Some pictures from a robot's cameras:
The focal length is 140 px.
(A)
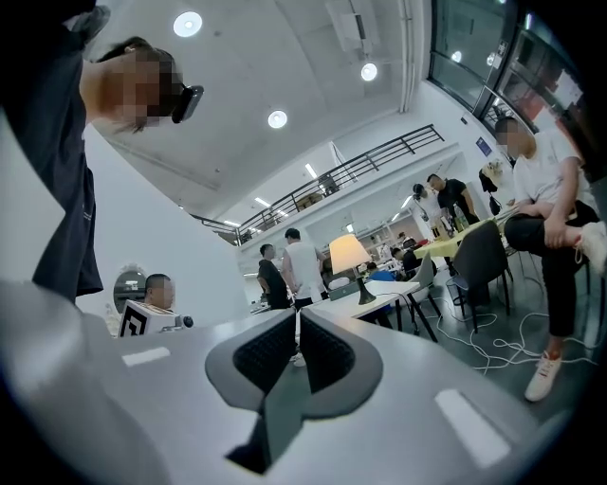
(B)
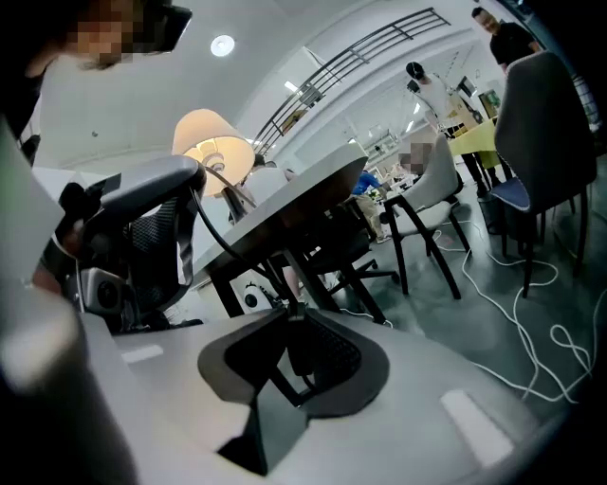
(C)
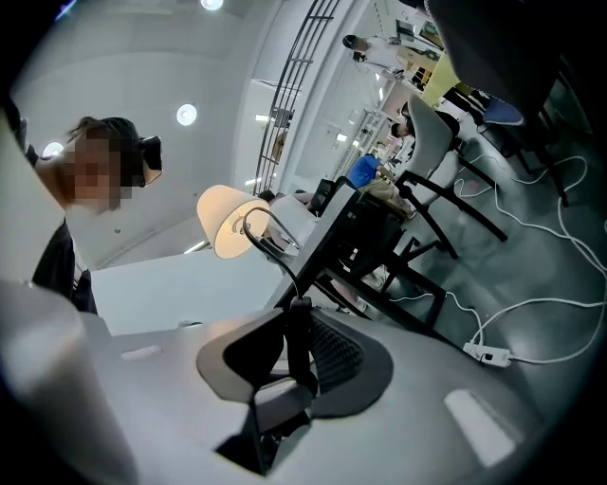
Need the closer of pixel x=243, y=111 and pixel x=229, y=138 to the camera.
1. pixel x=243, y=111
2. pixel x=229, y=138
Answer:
1
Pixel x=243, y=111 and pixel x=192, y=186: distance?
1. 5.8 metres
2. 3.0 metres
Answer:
2
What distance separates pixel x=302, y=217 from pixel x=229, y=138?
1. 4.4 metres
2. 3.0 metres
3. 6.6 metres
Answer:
1
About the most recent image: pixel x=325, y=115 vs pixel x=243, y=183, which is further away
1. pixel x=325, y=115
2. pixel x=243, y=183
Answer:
2
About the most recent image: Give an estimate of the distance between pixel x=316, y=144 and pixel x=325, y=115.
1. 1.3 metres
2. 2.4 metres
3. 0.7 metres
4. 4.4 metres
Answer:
3
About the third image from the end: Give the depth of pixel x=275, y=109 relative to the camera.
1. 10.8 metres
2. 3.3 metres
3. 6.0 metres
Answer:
2
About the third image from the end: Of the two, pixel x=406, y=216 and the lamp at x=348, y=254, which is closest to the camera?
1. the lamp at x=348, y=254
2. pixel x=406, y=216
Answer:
1
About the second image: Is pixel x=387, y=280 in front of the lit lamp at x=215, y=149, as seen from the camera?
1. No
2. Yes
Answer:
1
